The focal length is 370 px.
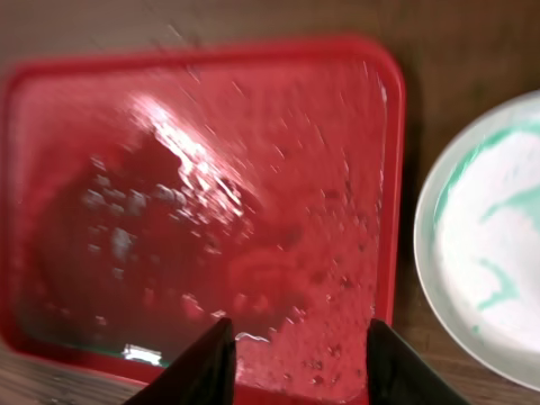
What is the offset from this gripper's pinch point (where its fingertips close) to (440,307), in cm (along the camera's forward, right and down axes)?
(14.8, 11.0, 3.8)

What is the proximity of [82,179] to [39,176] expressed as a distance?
57 millimetres

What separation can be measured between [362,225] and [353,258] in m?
0.026

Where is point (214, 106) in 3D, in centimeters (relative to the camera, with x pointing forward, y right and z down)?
(32.0, -4.7, -8.3)

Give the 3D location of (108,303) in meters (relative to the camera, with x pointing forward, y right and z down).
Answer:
(0.365, -0.155, 0.097)

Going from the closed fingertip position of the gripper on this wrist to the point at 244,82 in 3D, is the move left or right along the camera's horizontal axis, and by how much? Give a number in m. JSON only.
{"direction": "left", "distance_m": 0.028}

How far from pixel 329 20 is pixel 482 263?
21.7 centimetres

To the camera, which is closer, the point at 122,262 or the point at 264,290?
the point at 264,290

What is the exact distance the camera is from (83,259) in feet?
1.232

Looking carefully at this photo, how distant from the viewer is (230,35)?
316mm

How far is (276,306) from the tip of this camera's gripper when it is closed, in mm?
214

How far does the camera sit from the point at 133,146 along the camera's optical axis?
1.152 feet

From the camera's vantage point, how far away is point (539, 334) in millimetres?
231

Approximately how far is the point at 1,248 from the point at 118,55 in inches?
9.54

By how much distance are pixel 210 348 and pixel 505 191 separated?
240 millimetres

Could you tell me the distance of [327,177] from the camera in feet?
0.934

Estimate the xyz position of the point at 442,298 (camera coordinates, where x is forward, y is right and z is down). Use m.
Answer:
(0.246, 0.121, 0.068)

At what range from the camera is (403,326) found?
26.7 centimetres

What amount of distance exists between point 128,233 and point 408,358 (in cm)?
32.7

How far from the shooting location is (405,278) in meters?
0.266

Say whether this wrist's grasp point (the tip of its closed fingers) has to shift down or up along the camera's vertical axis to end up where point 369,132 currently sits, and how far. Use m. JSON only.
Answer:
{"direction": "up", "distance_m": 0.088}

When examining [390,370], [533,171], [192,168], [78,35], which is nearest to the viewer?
[390,370]

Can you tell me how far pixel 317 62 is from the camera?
285mm

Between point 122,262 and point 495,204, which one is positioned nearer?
point 495,204

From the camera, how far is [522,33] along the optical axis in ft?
0.770

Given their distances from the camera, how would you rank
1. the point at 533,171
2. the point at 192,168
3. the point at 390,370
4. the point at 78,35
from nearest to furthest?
the point at 390,370
the point at 533,171
the point at 192,168
the point at 78,35

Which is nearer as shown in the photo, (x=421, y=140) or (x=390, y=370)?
(x=390, y=370)
